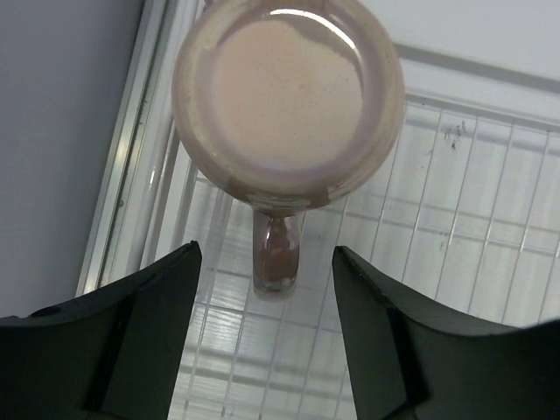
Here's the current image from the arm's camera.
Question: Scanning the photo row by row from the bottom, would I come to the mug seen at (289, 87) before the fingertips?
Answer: no

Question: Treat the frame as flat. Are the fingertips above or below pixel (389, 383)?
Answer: above

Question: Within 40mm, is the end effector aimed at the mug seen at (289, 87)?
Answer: no

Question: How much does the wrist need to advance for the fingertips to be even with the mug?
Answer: ~26mm

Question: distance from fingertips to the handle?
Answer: ~16mm

